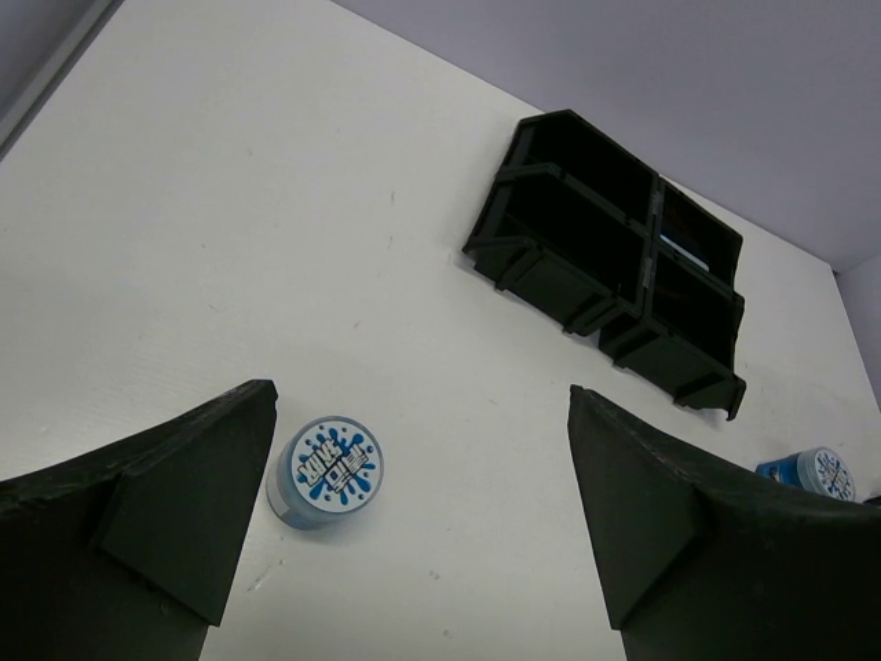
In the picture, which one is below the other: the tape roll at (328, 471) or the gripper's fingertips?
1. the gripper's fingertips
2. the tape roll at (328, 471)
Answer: 2. the tape roll at (328, 471)
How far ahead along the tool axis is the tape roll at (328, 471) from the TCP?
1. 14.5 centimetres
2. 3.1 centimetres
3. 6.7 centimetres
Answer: 3. 6.7 centimetres
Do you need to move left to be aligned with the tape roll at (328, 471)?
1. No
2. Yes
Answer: 2. Yes
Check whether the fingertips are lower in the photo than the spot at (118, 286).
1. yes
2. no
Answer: 1. yes
